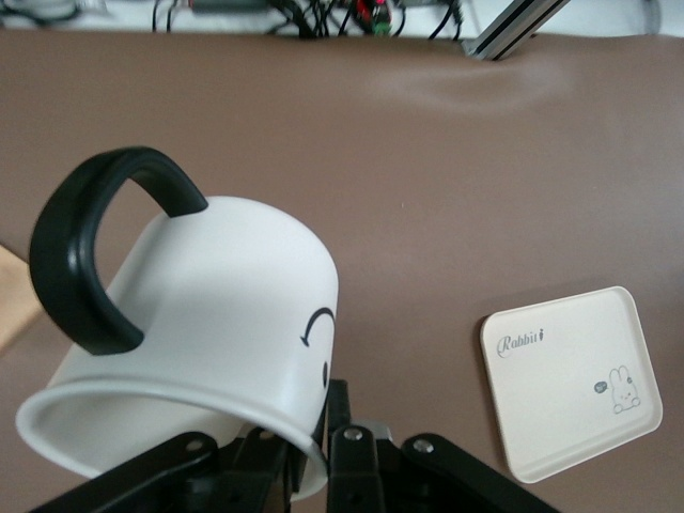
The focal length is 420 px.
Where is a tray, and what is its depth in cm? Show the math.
Location: (573, 384)
Edges: (551, 301), (590, 458)
Apparent size = sqrt((590 - 551)^2 + (458 - 301)^2) = 162 px
Physical size ≈ 22.3 cm
Depth = focal length * physical size / apparent size = 420 * 22.3 / 162 = 57.8 cm
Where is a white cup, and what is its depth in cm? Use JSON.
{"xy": [227, 285], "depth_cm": 13.4}
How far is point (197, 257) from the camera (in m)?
0.137
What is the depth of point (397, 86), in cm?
57.3
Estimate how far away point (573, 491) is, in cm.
55.8
